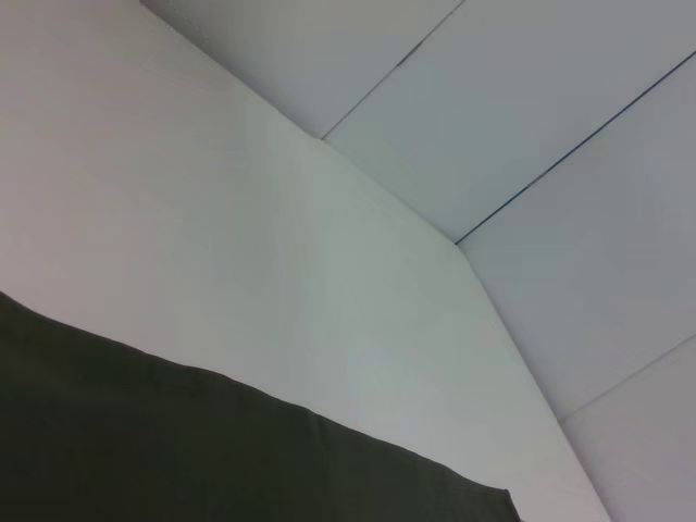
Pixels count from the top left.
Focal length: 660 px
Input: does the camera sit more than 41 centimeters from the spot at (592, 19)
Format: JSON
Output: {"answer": true}
